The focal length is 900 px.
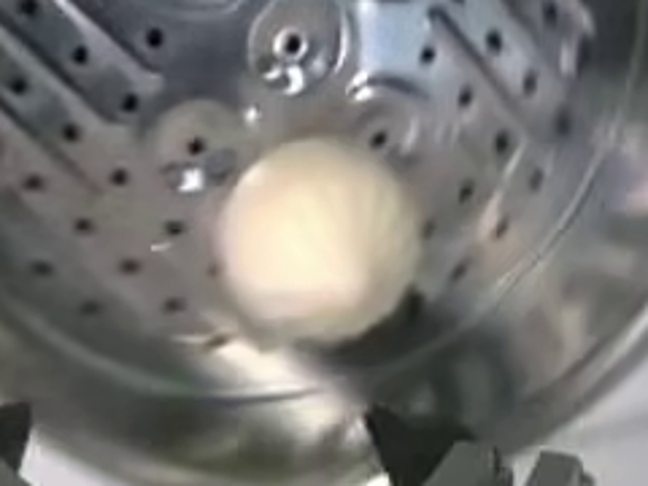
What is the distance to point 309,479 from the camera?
314 mm

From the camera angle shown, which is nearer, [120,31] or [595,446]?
[120,31]

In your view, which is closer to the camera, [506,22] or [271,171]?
[271,171]

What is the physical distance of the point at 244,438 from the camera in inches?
13.03

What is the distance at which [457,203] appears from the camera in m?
0.366

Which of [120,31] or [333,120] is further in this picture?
[333,120]

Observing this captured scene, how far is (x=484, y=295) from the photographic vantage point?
37.8 cm

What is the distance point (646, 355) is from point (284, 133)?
14.5 cm

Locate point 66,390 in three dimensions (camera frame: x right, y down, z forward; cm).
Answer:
(-8.8, 5.0, 29.7)

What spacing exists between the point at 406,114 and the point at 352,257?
67mm

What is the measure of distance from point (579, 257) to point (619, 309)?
3.7 cm

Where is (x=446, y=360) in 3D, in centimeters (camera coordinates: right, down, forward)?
(4.6, 4.6, 36.6)

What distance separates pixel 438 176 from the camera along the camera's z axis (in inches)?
14.17

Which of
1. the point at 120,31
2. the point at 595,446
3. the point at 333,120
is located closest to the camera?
the point at 120,31

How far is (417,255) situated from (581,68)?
0.332 feet

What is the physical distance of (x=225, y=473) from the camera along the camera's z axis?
302 mm

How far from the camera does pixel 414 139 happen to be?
35.2 centimetres

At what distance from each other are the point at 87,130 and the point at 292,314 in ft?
0.322

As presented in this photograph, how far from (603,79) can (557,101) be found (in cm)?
2.0

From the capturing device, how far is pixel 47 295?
0.328 metres

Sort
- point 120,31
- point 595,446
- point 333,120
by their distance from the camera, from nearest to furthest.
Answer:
point 120,31, point 333,120, point 595,446

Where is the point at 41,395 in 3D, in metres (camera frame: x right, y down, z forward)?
(-0.090, 0.049, 0.278)

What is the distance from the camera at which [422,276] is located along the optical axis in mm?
374
